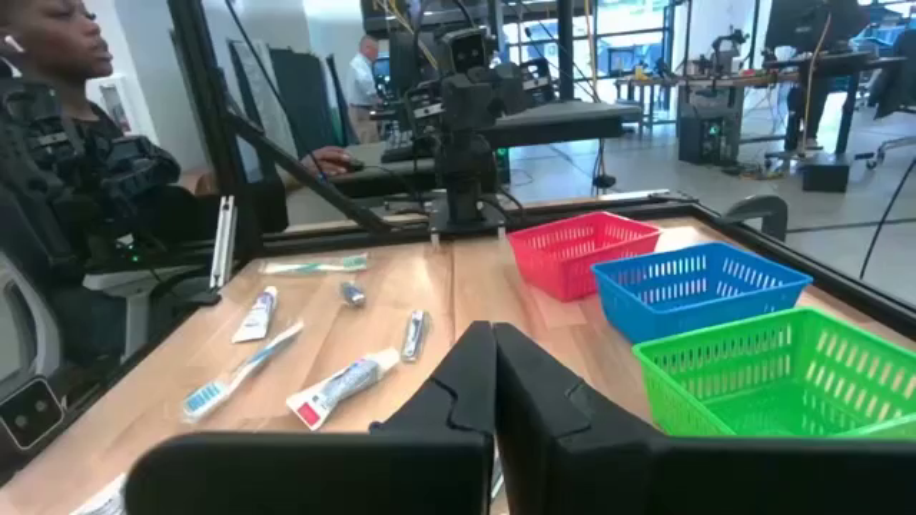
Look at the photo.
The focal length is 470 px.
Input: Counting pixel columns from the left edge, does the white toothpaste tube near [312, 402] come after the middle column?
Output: no
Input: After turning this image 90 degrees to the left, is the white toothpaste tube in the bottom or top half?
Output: bottom
